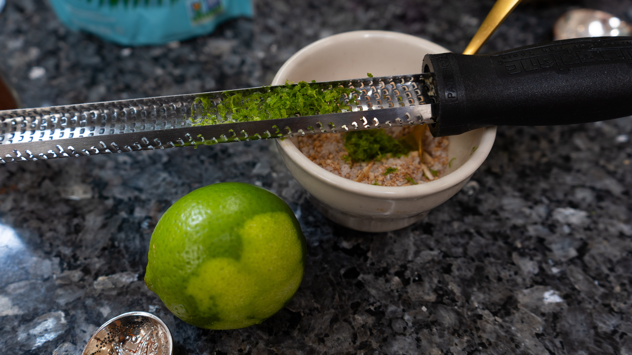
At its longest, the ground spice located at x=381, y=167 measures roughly 0.07m.
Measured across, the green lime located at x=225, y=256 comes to 0.06m.
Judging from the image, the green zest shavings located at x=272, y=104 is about 0.07m long.
